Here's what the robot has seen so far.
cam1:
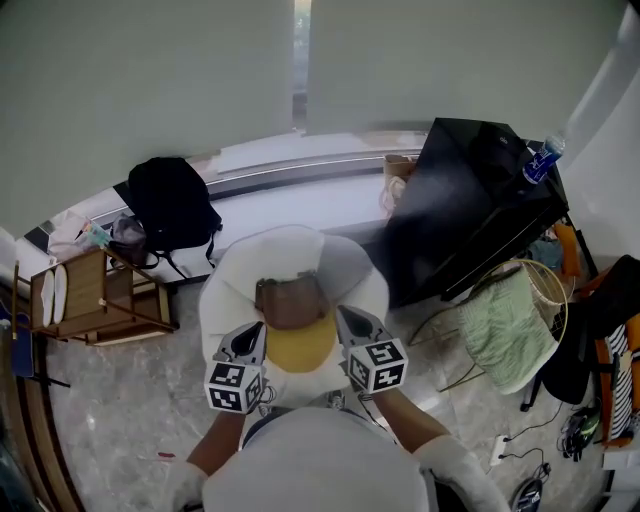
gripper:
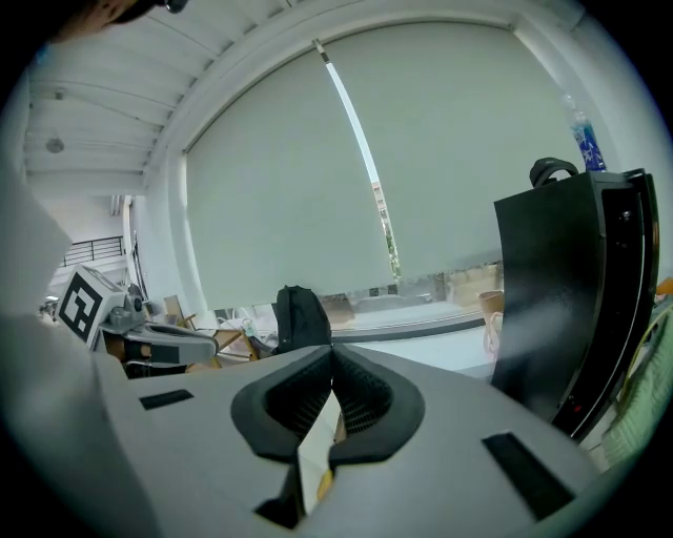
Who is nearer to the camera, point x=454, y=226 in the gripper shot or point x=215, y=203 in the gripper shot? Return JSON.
{"answer": "point x=454, y=226 in the gripper shot"}
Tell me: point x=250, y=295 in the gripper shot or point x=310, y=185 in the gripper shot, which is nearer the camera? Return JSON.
{"answer": "point x=310, y=185 in the gripper shot"}
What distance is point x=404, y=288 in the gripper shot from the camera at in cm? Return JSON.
{"answer_cm": 114.1}
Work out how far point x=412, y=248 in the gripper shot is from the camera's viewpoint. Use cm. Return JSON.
{"answer_cm": 71.4}
